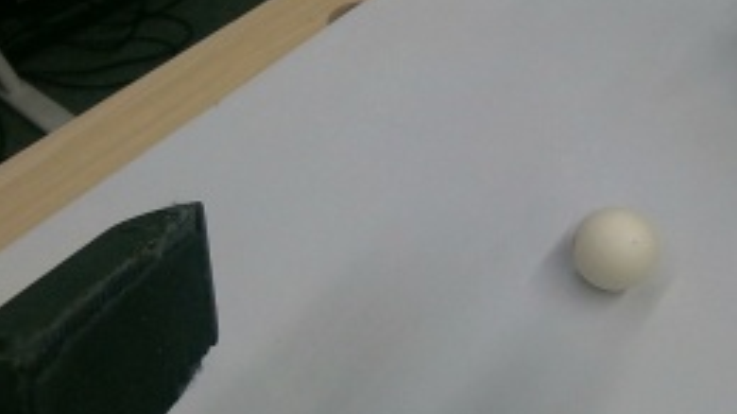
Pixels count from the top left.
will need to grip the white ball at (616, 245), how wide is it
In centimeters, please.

3.8

